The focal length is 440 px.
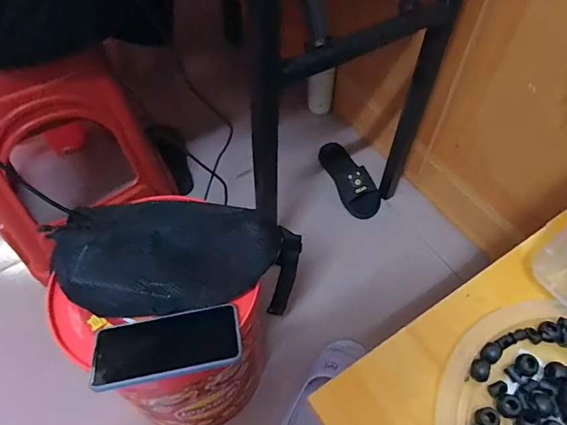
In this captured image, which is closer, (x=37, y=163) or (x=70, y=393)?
(x=37, y=163)

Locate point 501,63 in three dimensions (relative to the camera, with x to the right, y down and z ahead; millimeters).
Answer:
(372, -254, 736)

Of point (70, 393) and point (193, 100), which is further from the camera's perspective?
point (70, 393)

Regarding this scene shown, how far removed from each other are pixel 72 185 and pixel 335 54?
3.083 ft

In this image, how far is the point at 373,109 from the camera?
1140 millimetres

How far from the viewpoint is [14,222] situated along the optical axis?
870 mm

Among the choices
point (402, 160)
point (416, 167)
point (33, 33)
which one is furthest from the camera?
point (416, 167)

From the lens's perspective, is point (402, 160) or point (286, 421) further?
point (402, 160)

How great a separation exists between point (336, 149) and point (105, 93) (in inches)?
23.16

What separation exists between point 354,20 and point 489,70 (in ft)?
0.984

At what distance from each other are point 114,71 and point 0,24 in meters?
0.252

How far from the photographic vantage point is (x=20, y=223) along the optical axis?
2.873 ft

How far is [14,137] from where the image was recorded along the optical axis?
2.373 feet

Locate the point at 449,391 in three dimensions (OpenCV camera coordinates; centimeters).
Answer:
(12.9, 13.9, 33.6)

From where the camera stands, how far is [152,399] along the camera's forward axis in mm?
590

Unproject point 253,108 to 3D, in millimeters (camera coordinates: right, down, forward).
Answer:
(-42, -148, 629)

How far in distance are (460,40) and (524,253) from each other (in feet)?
1.726

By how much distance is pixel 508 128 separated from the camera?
784mm

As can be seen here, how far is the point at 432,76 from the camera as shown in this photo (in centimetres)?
80.8

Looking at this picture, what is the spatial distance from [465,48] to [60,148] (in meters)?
1.011

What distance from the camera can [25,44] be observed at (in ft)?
2.187

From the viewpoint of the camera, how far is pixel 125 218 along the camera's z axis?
1.755 feet

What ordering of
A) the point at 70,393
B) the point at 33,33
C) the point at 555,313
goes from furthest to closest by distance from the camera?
the point at 70,393 → the point at 33,33 → the point at 555,313
